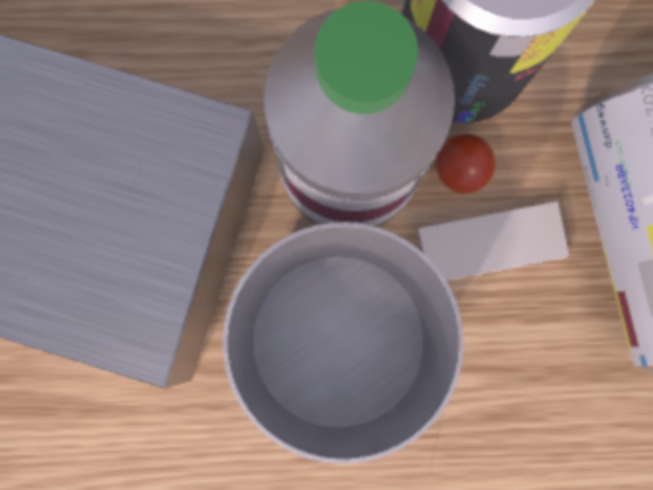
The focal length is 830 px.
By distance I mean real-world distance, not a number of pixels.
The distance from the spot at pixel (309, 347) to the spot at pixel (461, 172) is 107 mm.
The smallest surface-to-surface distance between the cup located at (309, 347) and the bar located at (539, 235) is 9 mm.
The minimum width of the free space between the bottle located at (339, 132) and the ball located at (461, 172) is 7 mm.
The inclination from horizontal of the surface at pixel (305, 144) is 57°.
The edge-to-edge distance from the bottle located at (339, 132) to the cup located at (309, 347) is 9 mm.
